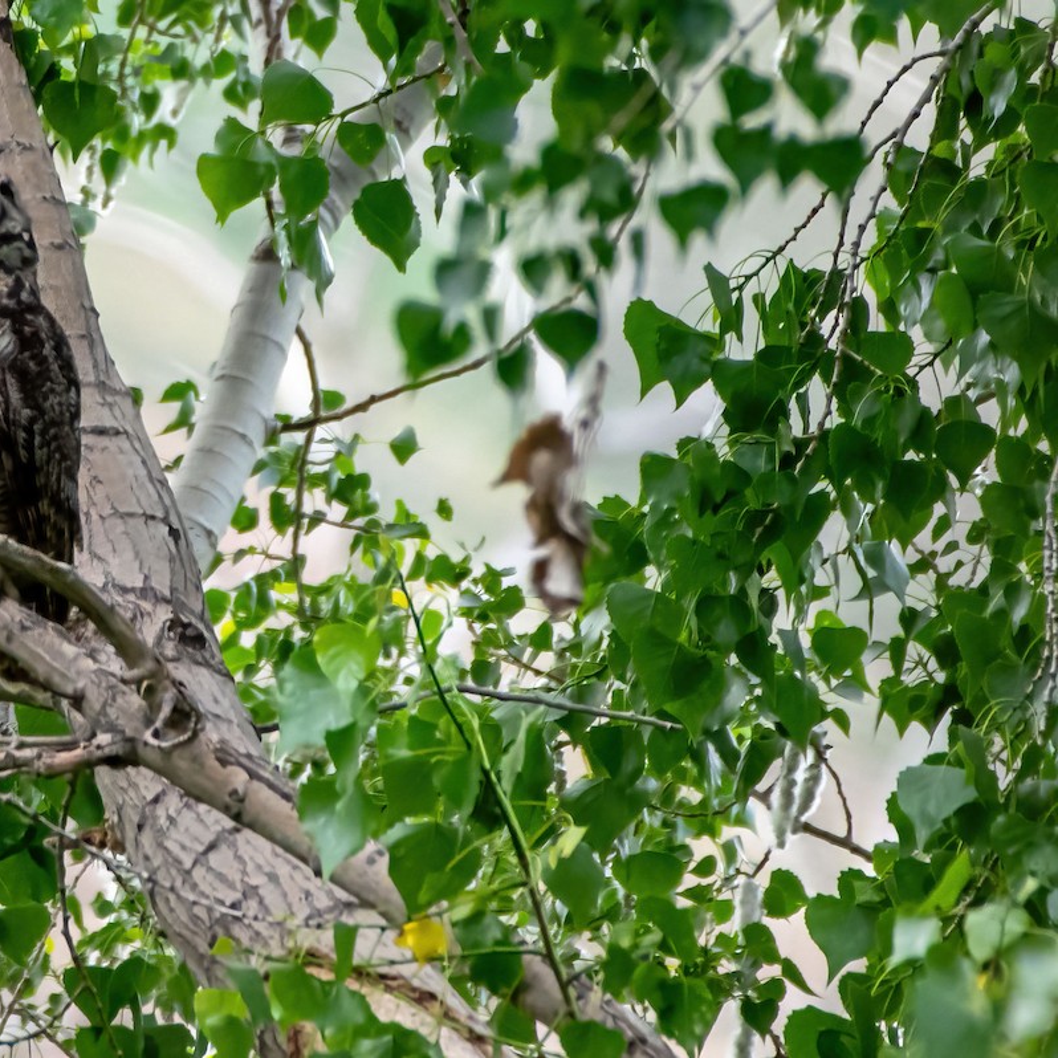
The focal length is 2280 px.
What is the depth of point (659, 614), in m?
1.755
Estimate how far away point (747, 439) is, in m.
1.759
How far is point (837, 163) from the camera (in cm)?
132.7
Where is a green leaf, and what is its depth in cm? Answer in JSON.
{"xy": [667, 350], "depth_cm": 173.7}
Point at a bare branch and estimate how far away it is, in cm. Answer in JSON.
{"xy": [271, 344], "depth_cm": 277.1}
